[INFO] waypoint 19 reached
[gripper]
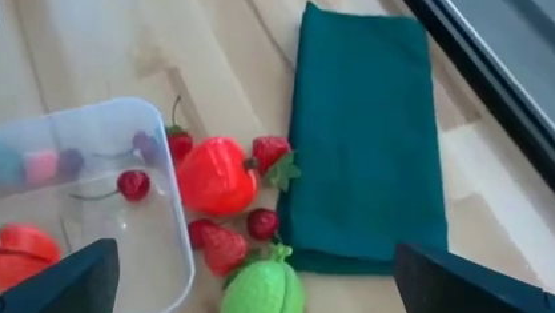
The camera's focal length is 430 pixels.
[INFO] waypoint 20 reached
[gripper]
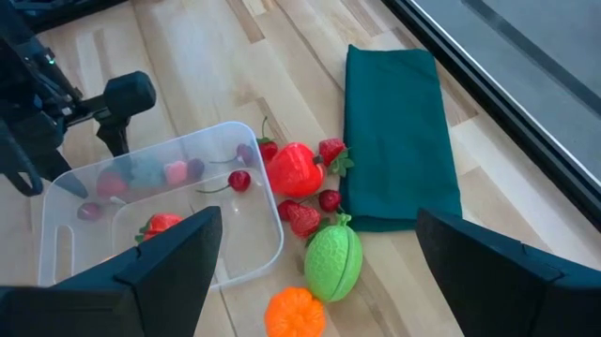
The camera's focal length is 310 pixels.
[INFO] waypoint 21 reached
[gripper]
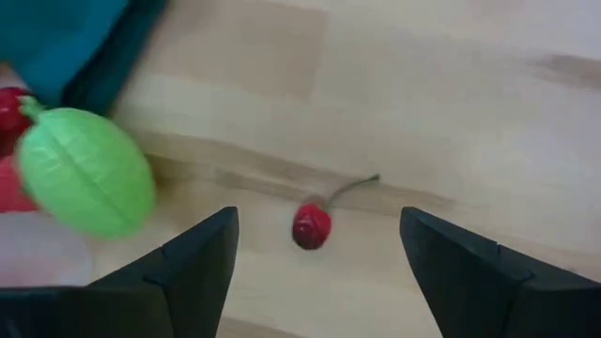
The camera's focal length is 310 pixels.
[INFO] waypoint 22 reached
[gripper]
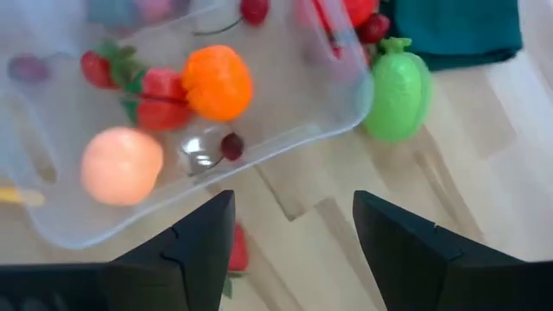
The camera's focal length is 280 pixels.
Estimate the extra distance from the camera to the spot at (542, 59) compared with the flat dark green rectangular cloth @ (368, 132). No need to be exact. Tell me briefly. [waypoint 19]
Just about 120 cm.
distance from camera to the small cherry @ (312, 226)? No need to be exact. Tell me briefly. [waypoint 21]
15 cm.
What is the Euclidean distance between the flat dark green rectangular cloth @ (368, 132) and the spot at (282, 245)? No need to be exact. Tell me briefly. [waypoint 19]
~12 cm
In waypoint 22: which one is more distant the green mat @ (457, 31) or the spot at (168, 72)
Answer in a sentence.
The more distant is the green mat @ (457, 31).
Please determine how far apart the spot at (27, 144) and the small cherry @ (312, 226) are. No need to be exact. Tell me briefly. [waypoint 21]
Somewhere around 13 cm.
